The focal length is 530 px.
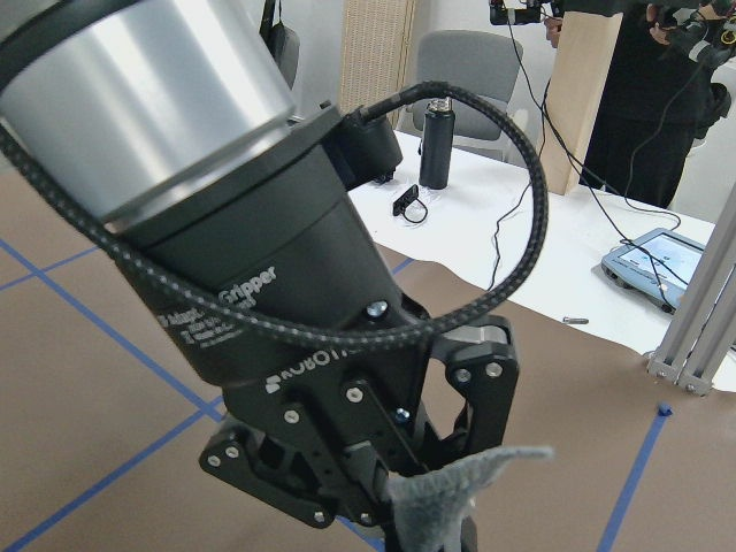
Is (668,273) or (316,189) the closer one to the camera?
(316,189)

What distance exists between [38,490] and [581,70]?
46.24 inches

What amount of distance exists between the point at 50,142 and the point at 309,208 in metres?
0.076

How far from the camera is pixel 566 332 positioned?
71.1cm

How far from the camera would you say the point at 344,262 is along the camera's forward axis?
0.587ft

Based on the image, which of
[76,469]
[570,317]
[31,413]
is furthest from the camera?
[570,317]

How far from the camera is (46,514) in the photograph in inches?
19.14

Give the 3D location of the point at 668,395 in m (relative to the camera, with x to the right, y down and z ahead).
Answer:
(0.351, 0.142, 0.623)

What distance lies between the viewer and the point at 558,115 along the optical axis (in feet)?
3.938

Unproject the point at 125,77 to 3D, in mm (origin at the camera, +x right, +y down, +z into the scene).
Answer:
(-65, -53, 143)

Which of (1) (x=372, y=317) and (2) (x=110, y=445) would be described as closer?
(1) (x=372, y=317)

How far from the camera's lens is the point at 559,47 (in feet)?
3.722

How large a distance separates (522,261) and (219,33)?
0.398 ft

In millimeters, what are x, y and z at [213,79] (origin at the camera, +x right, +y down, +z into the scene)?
(-45, -56, 152)

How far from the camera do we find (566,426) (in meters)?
0.584

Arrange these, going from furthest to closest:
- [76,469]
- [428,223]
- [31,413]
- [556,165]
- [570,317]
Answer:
[556,165], [428,223], [570,317], [31,413], [76,469]

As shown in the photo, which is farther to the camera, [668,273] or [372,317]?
[668,273]

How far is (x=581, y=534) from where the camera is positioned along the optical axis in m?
0.482

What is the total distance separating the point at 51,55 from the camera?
13.9 cm

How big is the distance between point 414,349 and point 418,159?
4.310 ft

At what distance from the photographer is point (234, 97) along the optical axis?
155mm

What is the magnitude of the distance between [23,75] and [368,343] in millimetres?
120

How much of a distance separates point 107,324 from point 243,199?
629 mm
